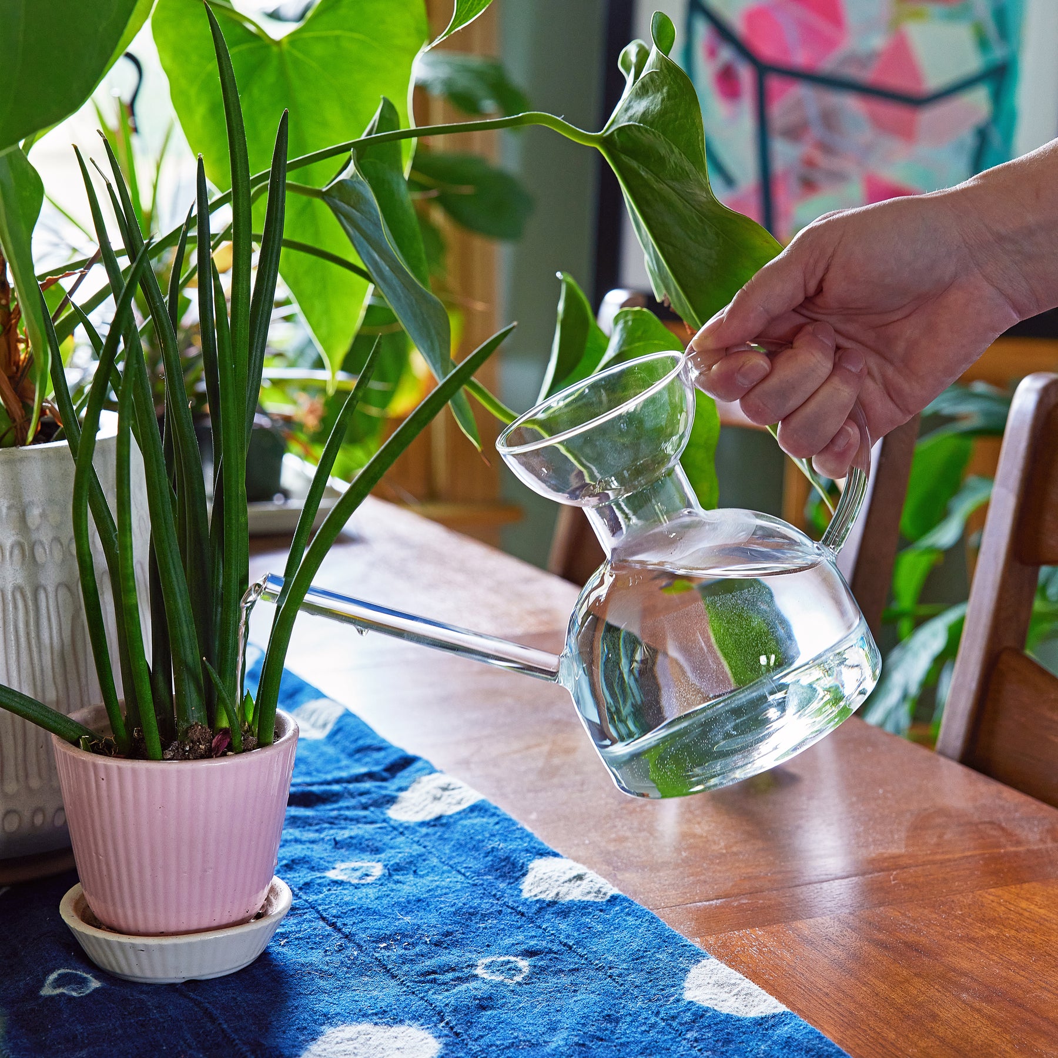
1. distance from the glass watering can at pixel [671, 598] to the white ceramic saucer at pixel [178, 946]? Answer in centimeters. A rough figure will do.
The distance is about 24 centimeters.
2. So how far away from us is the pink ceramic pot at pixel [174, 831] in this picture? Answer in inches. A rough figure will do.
28 inches.
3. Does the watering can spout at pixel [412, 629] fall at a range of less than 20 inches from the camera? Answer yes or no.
No
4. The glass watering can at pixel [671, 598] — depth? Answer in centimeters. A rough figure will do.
I'd estimate 73 centimeters.
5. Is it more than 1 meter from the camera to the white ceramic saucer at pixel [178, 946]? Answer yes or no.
No
